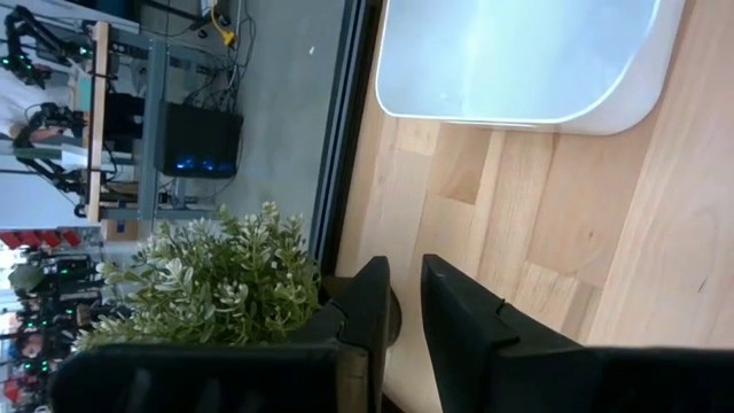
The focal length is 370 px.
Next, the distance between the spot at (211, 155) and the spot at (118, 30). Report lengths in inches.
About 36.1 in.
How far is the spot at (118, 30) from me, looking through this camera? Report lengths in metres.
Somewhere near 2.282 m.
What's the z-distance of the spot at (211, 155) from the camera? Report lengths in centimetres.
258.1 cm or so.
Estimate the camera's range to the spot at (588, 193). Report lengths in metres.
It's 0.217 m away.
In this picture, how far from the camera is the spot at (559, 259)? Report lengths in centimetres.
Roughly 22.9 cm from the viewpoint.
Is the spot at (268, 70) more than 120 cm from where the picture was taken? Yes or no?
Yes.
